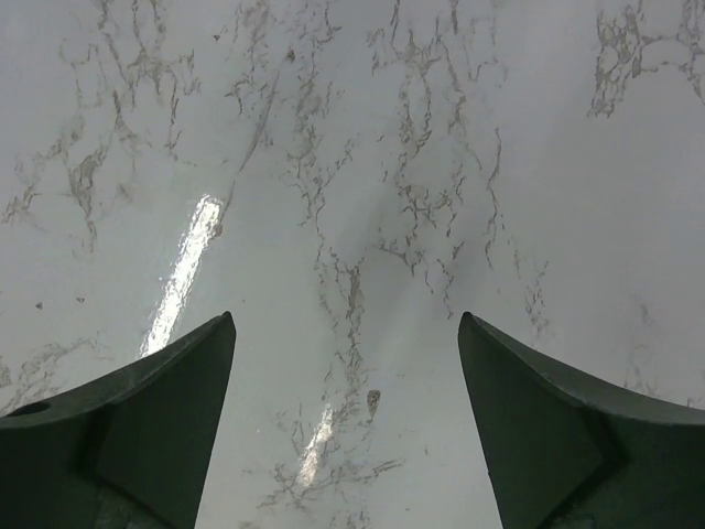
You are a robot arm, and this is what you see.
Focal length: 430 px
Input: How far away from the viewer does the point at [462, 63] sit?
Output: It's about 20.8 centimetres away.
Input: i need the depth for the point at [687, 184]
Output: About 21.5 centimetres from the camera.
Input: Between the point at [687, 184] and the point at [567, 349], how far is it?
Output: It comes to 10.3 centimetres.
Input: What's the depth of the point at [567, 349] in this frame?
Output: The depth is 22.8 centimetres.
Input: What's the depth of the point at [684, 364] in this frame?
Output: Somewhere near 22.8 centimetres.
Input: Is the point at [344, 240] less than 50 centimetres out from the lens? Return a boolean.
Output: True
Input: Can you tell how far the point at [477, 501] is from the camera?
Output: It's 24.0 centimetres away.
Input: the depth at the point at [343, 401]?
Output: It's about 23.3 centimetres away.
